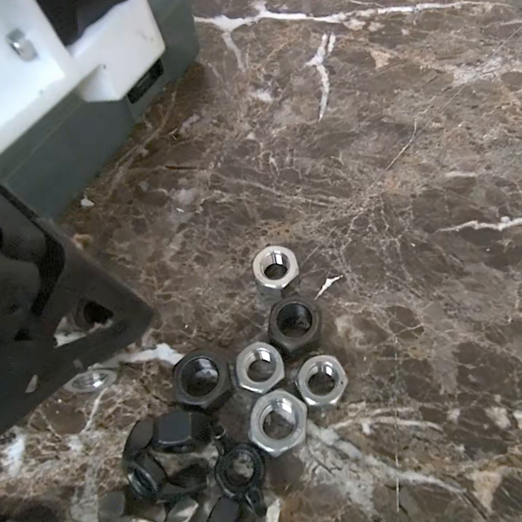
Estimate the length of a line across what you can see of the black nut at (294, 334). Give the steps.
Real span ~ 2.6 cm
Edges: (294, 296), (294, 357)
Span in pixels = 357 - 296 = 61 px
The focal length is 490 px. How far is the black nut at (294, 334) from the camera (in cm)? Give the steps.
Depth = focal length * real span / span in pixels = 490 * 2.6 / 61 = 20.9 cm
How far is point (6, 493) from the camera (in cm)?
20.2
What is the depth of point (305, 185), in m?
0.271
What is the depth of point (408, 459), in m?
0.211
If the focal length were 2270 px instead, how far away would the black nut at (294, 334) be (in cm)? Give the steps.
Depth = focal length * real span / span in pixels = 2270 * 2.6 / 61 = 96.8 cm
